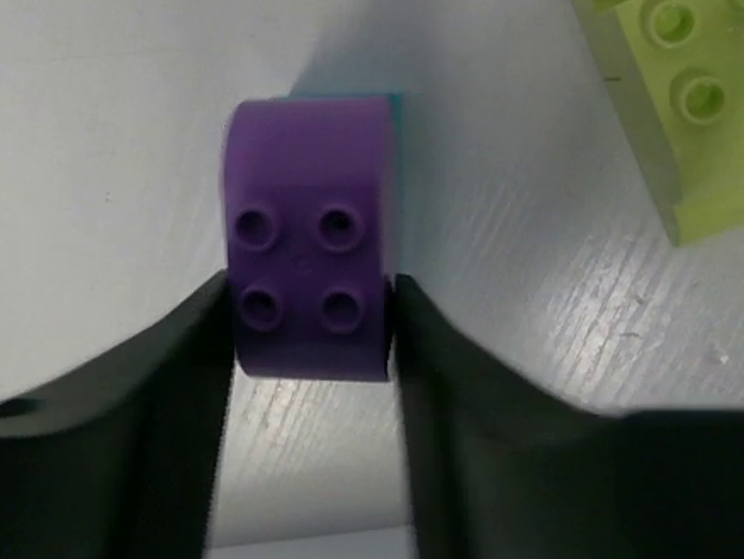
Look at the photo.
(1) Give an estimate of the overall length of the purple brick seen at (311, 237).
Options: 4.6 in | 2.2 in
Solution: 2.2 in
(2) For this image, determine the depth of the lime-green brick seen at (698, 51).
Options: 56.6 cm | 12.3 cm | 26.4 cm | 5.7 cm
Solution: 12.3 cm
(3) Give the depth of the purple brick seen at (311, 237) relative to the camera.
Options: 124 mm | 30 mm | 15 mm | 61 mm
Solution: 124 mm
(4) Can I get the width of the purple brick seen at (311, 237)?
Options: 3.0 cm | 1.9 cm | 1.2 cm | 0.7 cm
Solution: 3.0 cm
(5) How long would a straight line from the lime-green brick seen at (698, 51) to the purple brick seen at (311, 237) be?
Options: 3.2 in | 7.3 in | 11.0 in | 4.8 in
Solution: 3.2 in
